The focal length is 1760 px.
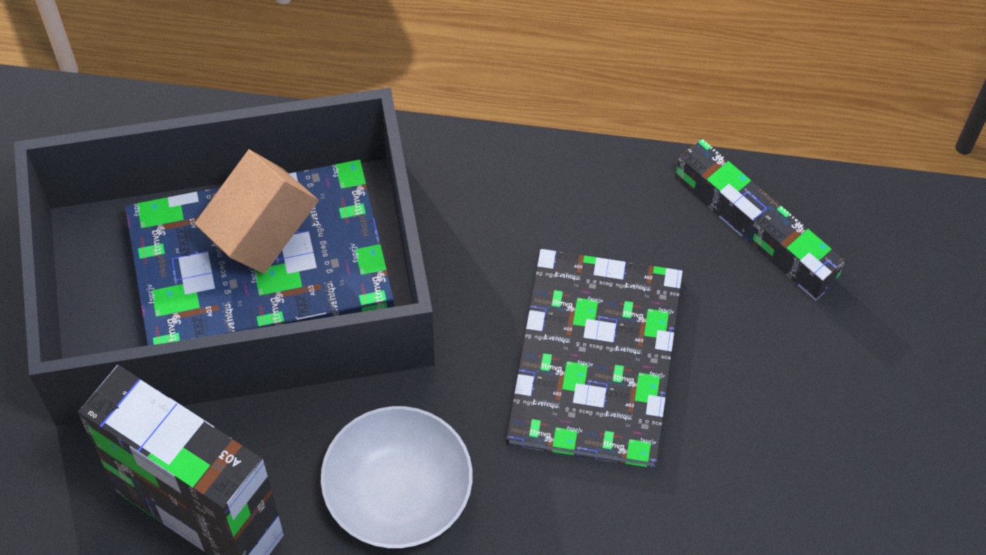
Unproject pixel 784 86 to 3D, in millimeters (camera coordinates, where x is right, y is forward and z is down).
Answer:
(486, 2928, -317)

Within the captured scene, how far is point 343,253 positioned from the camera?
1792 millimetres

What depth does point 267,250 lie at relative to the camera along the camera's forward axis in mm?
1746

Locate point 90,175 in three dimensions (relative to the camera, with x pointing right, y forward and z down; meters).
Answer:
(-0.415, 1.812, -0.105)

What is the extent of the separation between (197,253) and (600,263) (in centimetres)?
41.3

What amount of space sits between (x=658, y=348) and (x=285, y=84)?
4.321 feet

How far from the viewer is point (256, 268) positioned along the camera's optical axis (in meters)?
1.75

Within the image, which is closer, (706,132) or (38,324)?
(38,324)

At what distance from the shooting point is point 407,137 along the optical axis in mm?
1903

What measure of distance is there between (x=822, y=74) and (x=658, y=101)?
284mm

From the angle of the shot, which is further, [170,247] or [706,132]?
[706,132]

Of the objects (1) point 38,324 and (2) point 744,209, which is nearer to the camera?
(1) point 38,324

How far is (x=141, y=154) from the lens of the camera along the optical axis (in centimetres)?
179.5

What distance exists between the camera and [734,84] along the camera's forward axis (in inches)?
115.35

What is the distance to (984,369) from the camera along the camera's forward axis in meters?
1.78

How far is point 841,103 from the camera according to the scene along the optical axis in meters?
2.91

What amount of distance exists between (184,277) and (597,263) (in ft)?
1.39

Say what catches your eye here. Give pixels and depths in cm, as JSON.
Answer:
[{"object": "bowl", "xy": [396, 477], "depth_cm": 171.5}, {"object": "box", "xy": [256, 212], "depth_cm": 171.2}]
